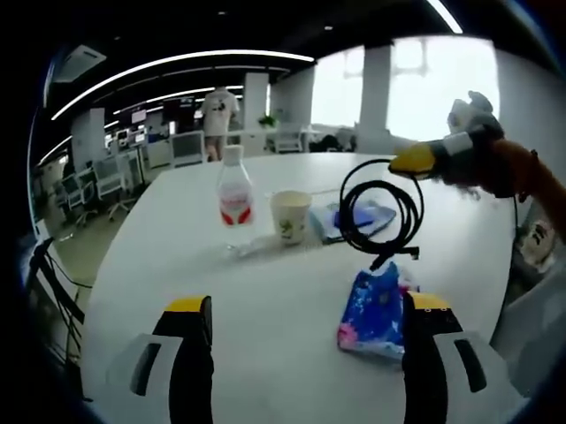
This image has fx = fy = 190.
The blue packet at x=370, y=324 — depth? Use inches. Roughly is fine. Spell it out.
seven inches
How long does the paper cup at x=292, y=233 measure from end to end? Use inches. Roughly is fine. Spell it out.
four inches
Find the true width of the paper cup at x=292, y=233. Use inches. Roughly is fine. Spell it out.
two inches
